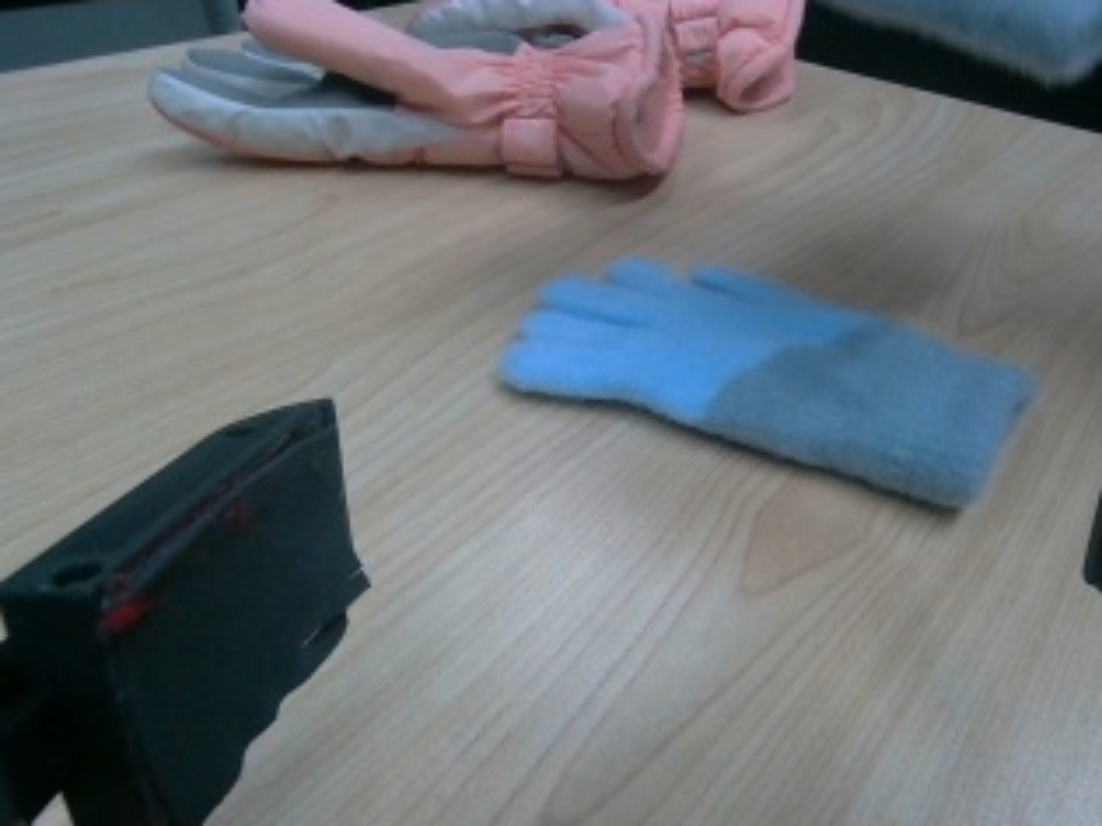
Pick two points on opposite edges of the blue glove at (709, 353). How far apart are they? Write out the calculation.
Real span: about 13.1 cm
Opposite edges: (538, 306), (1004, 434)
Apparent span = sqrt((1004 - 538)^2 + (434 - 306)^2) = 483 px
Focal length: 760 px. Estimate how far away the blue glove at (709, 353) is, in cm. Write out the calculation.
Depth = focal length * real span / apparent span = 760 * 13.1 / 483 = 20.6 cm
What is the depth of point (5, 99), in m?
0.36
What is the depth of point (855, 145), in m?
0.37
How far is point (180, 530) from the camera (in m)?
0.06
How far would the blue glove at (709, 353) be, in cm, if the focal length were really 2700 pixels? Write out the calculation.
Depth = focal length * real span / apparent span = 2700 * 13.1 / 483 = 73.2 cm
